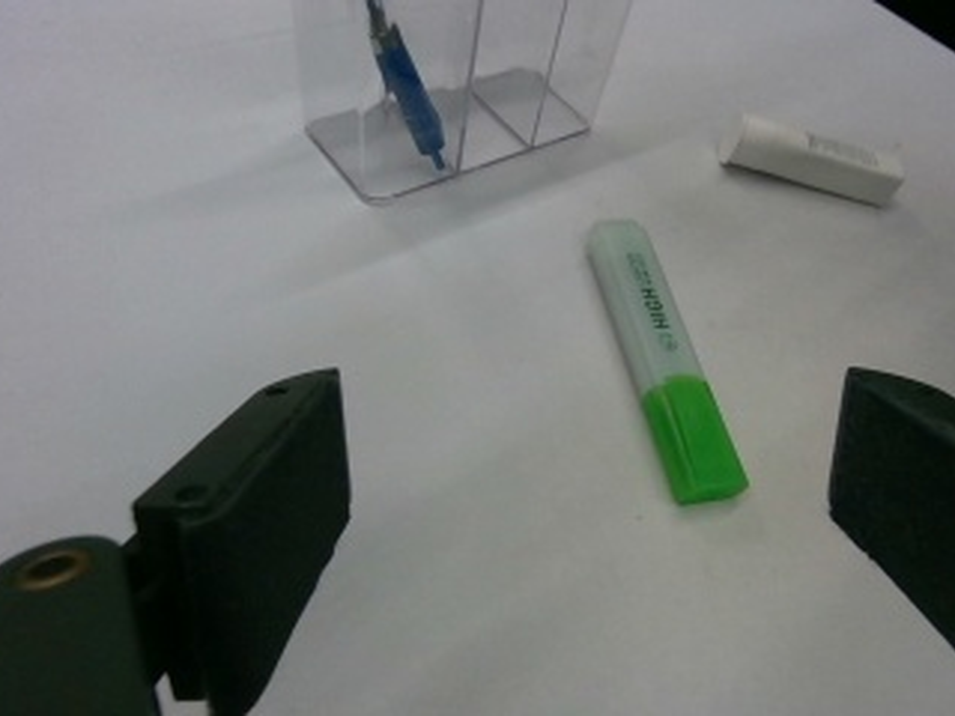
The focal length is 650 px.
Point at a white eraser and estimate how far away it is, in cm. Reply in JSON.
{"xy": [771, 147], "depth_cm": 31.2}
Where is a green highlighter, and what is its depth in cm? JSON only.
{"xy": [678, 401], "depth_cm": 22.0}
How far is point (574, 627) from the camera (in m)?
0.184
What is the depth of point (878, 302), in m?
0.292
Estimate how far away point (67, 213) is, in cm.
23.2
